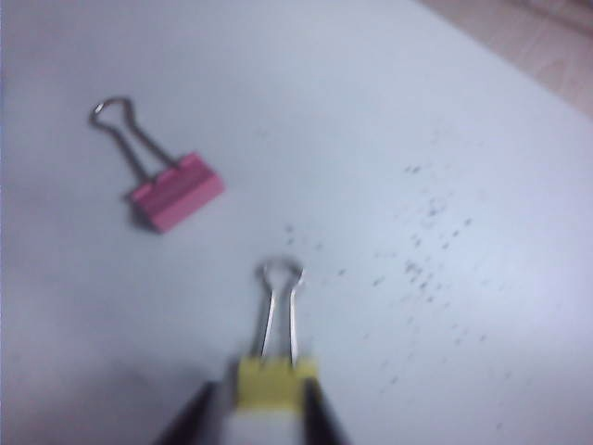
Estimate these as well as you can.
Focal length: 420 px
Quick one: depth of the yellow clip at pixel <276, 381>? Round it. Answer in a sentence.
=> It's about 13 centimeters away.
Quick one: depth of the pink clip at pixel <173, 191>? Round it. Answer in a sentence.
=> It's about 13 centimeters away.
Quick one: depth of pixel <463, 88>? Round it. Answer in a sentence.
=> It's about 17 centimeters away.
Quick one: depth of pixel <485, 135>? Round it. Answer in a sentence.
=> It's about 17 centimeters away.
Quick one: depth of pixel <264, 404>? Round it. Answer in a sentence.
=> It's about 13 centimeters away.
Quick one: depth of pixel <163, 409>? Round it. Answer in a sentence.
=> It's about 13 centimeters away.
